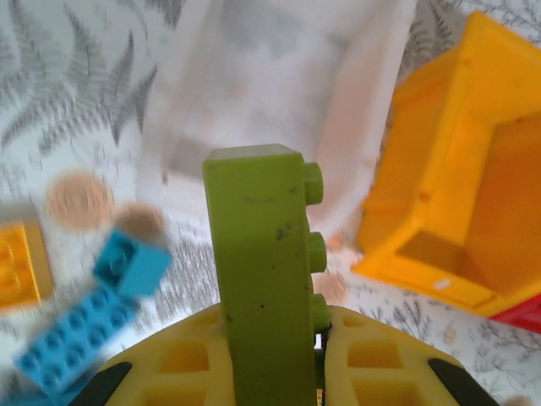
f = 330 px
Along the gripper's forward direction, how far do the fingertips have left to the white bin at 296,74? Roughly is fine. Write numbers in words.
two hundred one millimetres
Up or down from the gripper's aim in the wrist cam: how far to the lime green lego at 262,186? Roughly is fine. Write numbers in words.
forty-seven millimetres up
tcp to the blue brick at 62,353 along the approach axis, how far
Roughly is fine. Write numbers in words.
sixty-five millimetres
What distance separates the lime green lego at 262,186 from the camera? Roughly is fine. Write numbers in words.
sixty-four millimetres
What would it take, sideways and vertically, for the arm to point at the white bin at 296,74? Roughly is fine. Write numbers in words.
fifteen millimetres right, fifty-one millimetres up
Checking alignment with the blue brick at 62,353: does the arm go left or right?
left
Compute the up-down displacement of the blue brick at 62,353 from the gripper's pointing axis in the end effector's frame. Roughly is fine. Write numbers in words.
ninety-one millimetres down
